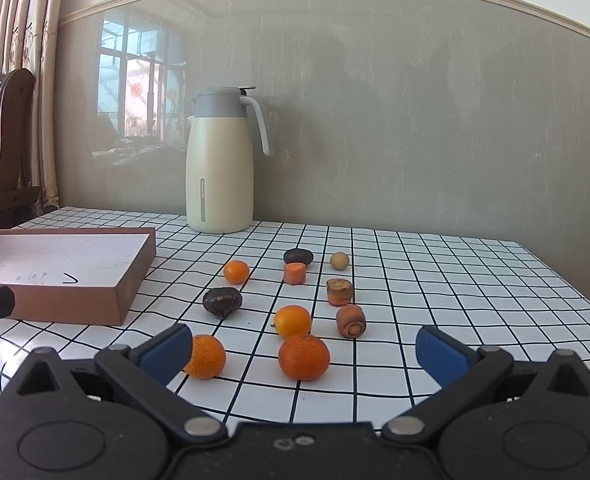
est. distance the surface at column 409, row 150 to the surface at column 177, row 8: 0.63 m.
measured depth of the surface at column 177, row 8: 0.65 m.
the surface at column 317, row 150 depth: 0.70 m.
farthest of the surface at column 263, row 359 and the surface at column 310, row 246: The surface at column 310, row 246.
the surface at column 552, row 210 distance from lens: 0.65 m.
distance from camera to the surface at column 404, row 231: 0.72 m.
